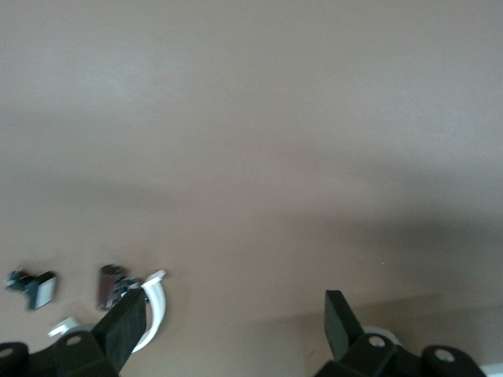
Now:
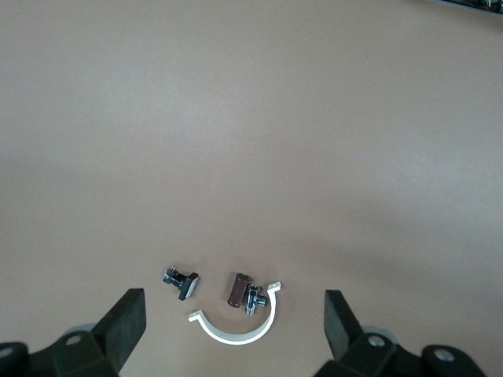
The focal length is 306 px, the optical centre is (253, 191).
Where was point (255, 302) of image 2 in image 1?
hidden
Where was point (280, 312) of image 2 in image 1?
[173, 309]
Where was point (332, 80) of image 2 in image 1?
out of view
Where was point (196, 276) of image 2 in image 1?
[52, 275]
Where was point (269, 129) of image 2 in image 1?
[106, 58]
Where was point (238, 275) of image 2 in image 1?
[104, 268]
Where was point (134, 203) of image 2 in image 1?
out of view
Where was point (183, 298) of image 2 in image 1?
[35, 307]
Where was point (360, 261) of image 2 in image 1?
[265, 230]
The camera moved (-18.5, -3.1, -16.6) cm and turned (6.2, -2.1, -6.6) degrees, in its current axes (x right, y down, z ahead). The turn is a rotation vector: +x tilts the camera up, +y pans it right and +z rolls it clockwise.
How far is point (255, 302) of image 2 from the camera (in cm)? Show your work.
Match in image 1: hidden, so can't triangulate
Depth ≈ 59.9 cm
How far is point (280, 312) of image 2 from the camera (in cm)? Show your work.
Match in image 1: (173, 309)
Lens distortion: small
Without the rotation = (173, 309) rotated by (-6.2, 2.1, 6.6) degrees = (166, 337)
Parallax in x = 166 - 280 = -114 px
Pixels from centre = 166 - 253 = -87 px
Depth = (focal length × move right - pixels from centre × move ahead) / parallax = (306 × (-18.5) - (-87) × (-16.6)) / (-114) = (-5661 - 1444.2) / (-114) = -7105.2 / (-114) = 62.3 cm
